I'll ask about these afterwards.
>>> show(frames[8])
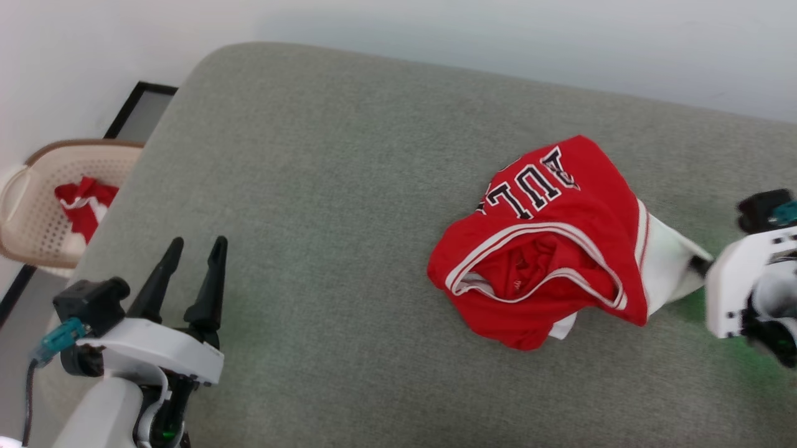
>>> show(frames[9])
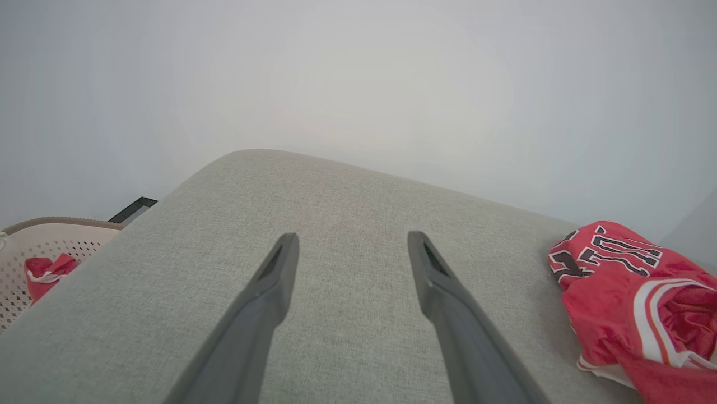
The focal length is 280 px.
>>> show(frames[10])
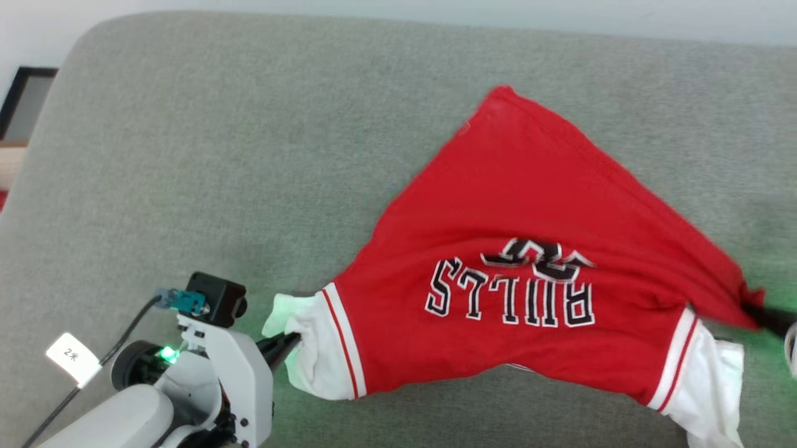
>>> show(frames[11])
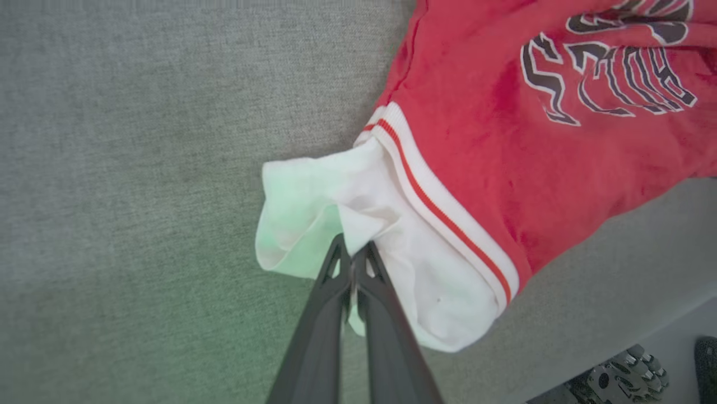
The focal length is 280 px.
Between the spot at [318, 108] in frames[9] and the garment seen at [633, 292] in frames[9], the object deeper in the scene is the spot at [318, 108] in frames[9].
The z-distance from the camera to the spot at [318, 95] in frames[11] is 122mm.
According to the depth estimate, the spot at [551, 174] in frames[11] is 150mm from the camera.
